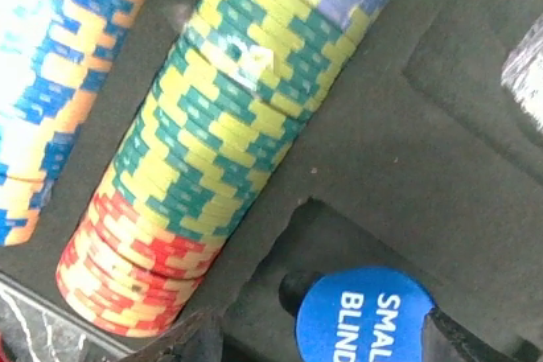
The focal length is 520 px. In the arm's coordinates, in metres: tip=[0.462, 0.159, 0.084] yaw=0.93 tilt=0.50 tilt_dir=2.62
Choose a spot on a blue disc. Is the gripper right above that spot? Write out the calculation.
Blue disc: pixel (360, 316)
Spot straight below the gripper: (325, 282)
Gap right in the image: about 0.013 m
Gap up in the image: about -0.012 m
Image right, in the arm's axes = (cos(yaw), sin(yaw)) = (cos(0.93), sin(0.93)) = (0.598, 0.802)
Image up, in the arm's axes = (-sin(yaw), cos(yaw)) = (-0.802, 0.598)
Move = gap right * image right + gap up * image up = 0.013 * (0.598, 0.802) + (-0.012) * (-0.802, 0.598) = (0.017, 0.003) m
Target = tip + move = (0.462, 0.159) + (0.017, 0.003) = (0.479, 0.162) m
Distance to move = sqrt(0.017^2 + 0.003^2) = 0.017 m
Lined up (within 0.02 m)? 0.017 < 0.02, so yes
